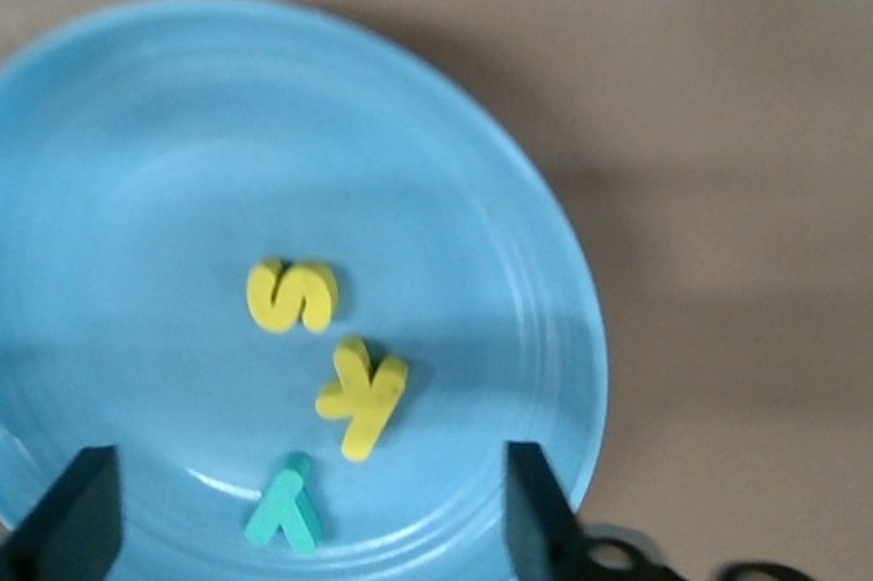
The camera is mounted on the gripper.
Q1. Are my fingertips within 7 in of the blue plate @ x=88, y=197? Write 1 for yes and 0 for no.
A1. 1

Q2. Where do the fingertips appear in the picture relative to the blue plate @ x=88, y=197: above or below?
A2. below

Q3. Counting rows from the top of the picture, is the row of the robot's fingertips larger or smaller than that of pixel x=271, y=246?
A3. larger

